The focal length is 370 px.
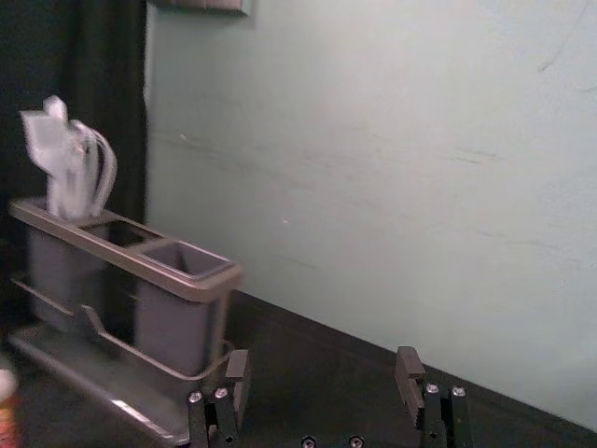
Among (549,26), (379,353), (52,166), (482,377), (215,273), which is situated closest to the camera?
(215,273)

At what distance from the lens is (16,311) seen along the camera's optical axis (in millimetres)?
445

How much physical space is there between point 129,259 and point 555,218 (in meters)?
0.71

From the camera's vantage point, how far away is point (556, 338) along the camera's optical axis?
70.4cm

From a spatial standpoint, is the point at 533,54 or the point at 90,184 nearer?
the point at 90,184

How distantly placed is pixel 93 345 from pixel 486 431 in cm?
43.9

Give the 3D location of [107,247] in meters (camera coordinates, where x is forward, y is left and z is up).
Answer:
(0.293, 0.152, -0.018)

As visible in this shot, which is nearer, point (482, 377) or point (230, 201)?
point (482, 377)

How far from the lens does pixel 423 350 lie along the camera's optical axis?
81.3cm

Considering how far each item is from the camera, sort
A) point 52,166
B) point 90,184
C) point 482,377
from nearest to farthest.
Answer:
point 52,166, point 90,184, point 482,377

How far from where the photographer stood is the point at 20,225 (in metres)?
0.68

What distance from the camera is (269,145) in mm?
853

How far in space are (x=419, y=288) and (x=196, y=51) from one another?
751 mm

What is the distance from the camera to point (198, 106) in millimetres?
905

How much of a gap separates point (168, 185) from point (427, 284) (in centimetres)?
70.1

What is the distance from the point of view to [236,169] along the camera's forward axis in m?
0.90

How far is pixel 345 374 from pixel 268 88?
631mm

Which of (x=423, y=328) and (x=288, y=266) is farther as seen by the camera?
(x=288, y=266)

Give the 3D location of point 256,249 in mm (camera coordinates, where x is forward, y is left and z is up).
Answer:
(925, 102, -62)

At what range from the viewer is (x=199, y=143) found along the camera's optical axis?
92.6 centimetres

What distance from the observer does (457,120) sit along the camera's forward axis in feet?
2.27

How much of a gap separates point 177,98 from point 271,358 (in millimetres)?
728

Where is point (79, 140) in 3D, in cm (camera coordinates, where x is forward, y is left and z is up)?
(32.8, 19.7, 7.6)
